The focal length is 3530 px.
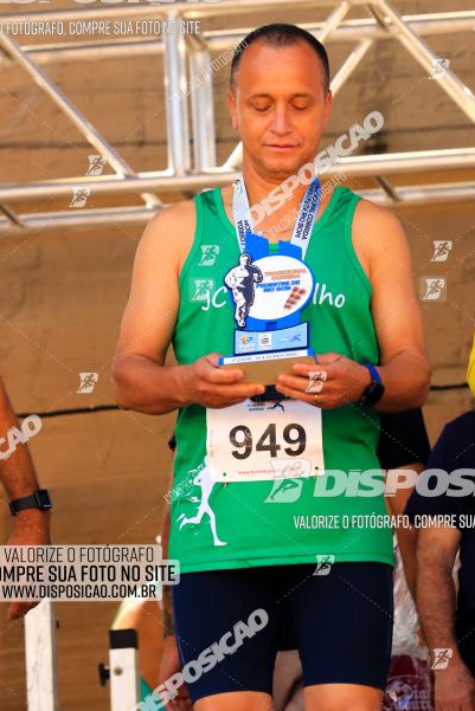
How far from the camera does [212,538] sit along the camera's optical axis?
5941 mm

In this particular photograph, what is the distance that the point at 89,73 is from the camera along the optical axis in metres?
14.3

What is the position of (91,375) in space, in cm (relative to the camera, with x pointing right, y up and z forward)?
(-58, -8, 1397)

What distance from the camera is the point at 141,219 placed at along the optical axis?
12679 millimetres

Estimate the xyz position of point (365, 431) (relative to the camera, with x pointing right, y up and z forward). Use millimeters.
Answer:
(227, -135, 6269)

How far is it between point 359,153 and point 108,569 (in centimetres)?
496

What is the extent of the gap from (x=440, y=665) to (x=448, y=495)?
1.35 ft

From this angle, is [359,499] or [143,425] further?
[143,425]

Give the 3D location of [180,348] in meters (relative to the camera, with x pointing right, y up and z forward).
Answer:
(-0.10, 0.01, 6.43)

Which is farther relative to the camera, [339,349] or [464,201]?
[464,201]

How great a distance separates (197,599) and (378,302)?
770 millimetres

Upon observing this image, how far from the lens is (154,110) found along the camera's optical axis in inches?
561

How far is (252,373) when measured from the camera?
19.3ft

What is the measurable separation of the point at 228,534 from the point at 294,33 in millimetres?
1117

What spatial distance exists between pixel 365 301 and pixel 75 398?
765 centimetres

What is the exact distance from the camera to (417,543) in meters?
7.99

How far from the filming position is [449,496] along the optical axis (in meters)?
7.78

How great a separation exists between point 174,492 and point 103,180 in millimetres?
5906

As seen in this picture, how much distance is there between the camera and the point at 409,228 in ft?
45.1

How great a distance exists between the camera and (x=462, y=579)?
7743 millimetres

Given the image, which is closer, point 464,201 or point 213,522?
point 213,522
